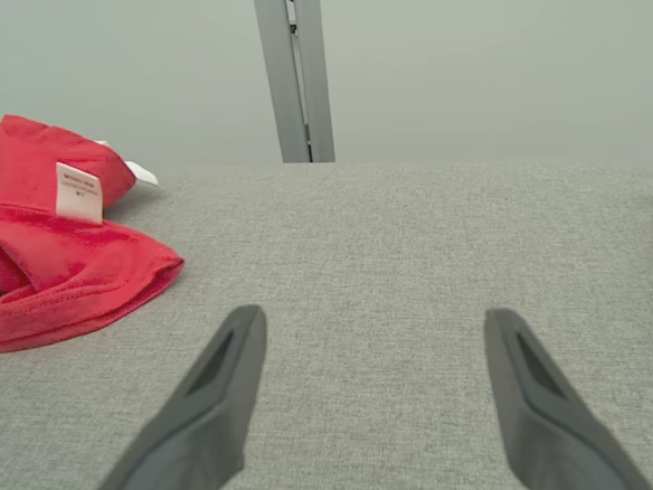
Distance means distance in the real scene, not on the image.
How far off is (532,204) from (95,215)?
26.8cm

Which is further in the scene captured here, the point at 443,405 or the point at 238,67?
the point at 238,67

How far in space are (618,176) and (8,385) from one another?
393mm

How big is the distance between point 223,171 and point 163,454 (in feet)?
1.329

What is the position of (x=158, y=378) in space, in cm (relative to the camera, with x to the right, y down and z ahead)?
(-7.5, 6.0, 24.9)

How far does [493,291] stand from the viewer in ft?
0.904

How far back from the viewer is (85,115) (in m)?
0.793

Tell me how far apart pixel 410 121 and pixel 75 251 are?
52.0cm

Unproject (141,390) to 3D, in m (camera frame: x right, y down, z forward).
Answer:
(-0.081, 0.065, 0.245)

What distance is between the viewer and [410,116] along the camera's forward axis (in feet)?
2.398

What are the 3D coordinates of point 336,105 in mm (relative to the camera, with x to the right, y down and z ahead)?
(14, -182, 739)

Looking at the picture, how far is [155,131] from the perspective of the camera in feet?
2.591

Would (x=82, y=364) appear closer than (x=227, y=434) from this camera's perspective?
No

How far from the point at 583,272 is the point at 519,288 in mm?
38

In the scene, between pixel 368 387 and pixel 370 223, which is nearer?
pixel 368 387

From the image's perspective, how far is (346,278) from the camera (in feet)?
0.977

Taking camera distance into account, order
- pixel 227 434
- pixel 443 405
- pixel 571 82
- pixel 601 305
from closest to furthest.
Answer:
pixel 227 434, pixel 443 405, pixel 601 305, pixel 571 82

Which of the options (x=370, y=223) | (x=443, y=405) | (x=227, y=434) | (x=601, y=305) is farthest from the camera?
(x=370, y=223)

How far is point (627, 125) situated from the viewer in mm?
695

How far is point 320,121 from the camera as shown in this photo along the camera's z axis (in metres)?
0.754

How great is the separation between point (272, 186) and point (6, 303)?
19.9cm

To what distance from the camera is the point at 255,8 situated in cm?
69.0

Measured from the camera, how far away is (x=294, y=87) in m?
0.737
